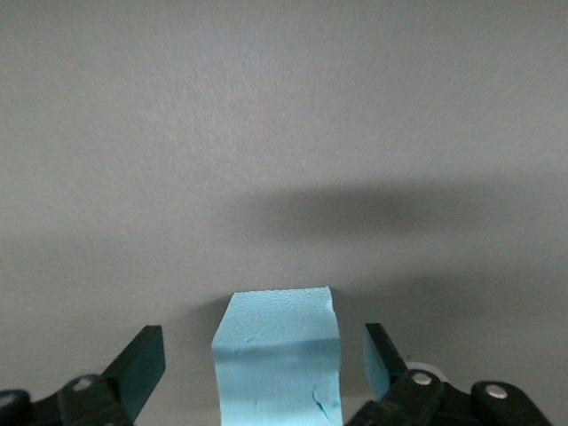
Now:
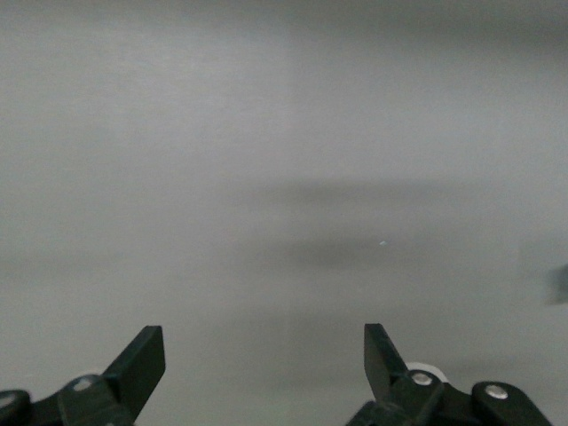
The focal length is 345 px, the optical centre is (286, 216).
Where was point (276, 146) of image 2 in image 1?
[466, 217]
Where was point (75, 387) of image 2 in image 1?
on the gripper
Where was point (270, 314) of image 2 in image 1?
out of view
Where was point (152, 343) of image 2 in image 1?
on the gripper
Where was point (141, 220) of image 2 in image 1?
[180, 400]
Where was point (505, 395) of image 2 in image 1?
on the gripper
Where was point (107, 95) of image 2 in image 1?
[91, 152]
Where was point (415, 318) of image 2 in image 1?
out of view
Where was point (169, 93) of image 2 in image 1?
[215, 130]
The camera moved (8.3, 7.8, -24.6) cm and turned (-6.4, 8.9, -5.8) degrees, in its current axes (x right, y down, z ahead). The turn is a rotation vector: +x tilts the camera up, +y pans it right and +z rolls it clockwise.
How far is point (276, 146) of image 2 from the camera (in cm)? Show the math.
Match in image 1: (466, 217)
Lens distortion: small
Corrected for the turn = (466, 217) rotated by (6.4, -8.9, 5.8) degrees = (404, 194)
Parallax in x = 404 - 276 = 128 px
Pixels from centre = 404 - 286 = 118 px
Depth = (focal length * move right - pixels from centre * move ahead) / parallax = (345 * 8.3 - 118 * (-24.6)) / 128 = (2863.5 - (-2902.8)) / 128 = 5766.3 / 128 = 45.0 cm
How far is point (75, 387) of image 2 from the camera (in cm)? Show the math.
Match in image 1: it moves with the camera, so can't triangulate
Depth by eye ≈ 10.3 cm
